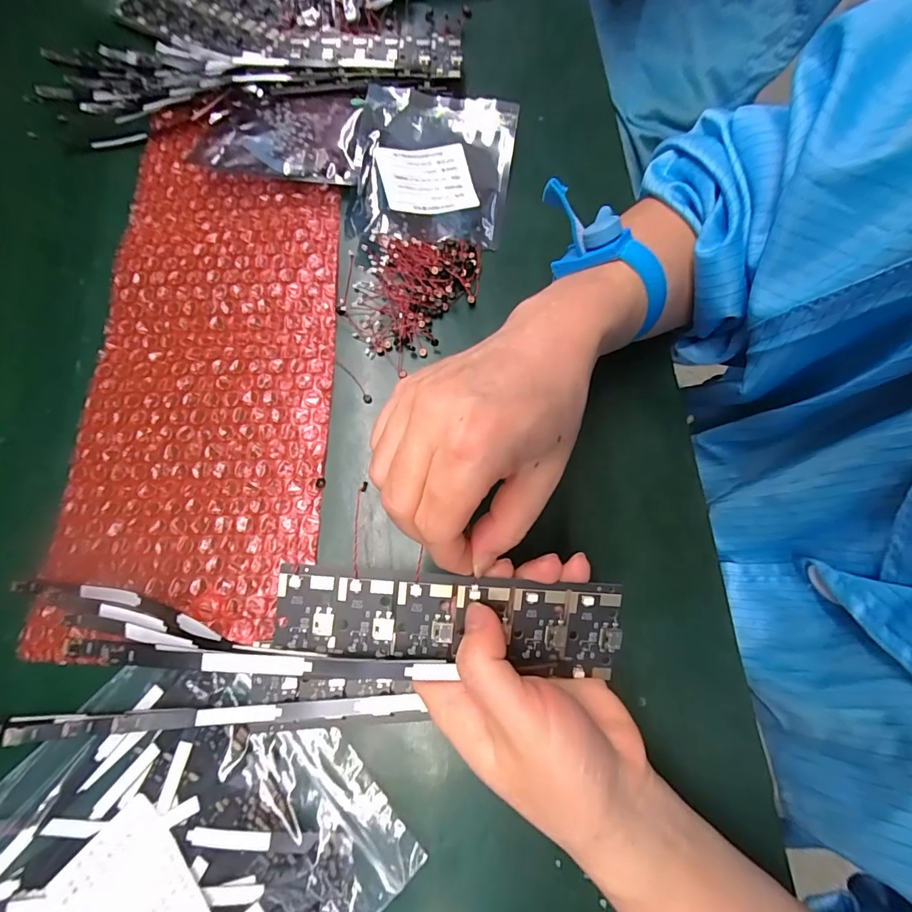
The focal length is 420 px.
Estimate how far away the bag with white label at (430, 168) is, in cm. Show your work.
Edges: (339, 143), (515, 143)
Real size ~ 11.3 cm
Size in pixels = 515 - 339 = 176 px
Depth = focal length * real size / size in pixels = 420 * 11.3 / 176 = 27.0 cm
